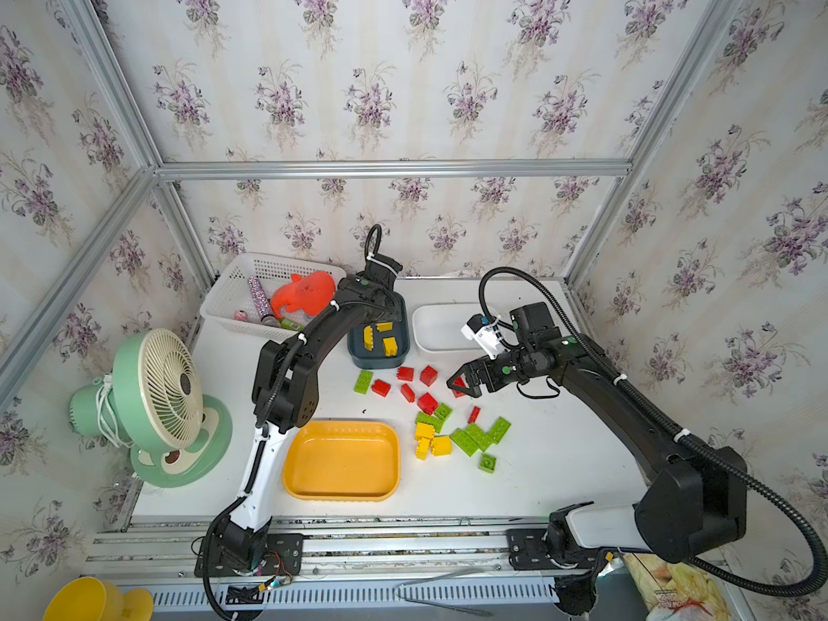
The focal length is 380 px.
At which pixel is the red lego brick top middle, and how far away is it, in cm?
(428, 375), 97.7 cm
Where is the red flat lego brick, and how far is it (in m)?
(405, 391), 0.962 m
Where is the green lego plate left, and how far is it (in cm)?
(362, 385), 99.5 cm
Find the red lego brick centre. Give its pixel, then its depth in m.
(427, 403), 0.938 m
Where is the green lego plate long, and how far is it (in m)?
(460, 437), 0.896 m
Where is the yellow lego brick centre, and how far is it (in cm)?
(423, 430), 89.5 cm
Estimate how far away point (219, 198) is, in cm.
110.4
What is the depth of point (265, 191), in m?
1.08
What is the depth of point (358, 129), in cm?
96.4
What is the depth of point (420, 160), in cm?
102.1
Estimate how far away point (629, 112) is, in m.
0.92
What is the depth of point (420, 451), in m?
0.84
